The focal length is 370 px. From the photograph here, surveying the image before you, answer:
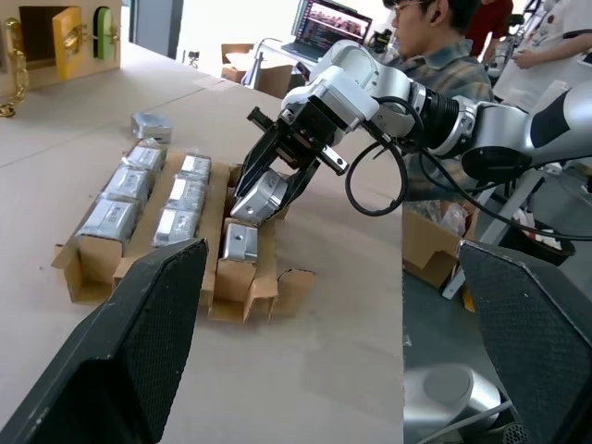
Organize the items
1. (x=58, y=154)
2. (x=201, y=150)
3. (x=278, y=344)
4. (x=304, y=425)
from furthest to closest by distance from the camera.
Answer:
(x=201, y=150) → (x=58, y=154) → (x=278, y=344) → (x=304, y=425)

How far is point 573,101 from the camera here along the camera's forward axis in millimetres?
334

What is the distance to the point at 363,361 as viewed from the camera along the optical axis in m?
0.253

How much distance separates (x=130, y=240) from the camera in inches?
9.77

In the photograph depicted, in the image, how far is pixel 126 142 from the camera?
414 mm

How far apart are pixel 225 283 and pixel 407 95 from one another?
0.866 feet

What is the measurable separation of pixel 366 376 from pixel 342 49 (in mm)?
284

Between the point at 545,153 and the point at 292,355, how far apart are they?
0.324 m

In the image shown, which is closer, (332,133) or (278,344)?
(278,344)

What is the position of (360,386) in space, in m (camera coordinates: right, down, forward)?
(0.042, 0.106, 0.236)

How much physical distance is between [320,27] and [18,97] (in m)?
1.326

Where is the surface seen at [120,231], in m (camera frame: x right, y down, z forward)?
(-0.114, 0.005, 0.235)

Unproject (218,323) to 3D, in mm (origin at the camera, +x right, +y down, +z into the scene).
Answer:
(-52, 66, 243)

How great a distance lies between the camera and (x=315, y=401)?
0.713 feet

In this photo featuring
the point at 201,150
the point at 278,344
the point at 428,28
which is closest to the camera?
the point at 278,344

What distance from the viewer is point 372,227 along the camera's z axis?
40.5cm

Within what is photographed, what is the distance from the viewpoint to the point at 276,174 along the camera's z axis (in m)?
0.295

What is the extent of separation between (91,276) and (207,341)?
0.296 feet

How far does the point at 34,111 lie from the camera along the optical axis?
41.3 cm

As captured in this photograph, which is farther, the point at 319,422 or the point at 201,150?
the point at 201,150

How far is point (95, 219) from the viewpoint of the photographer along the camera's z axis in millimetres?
236

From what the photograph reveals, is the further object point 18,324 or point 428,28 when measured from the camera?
point 428,28

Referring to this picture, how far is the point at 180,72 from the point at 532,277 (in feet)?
2.416
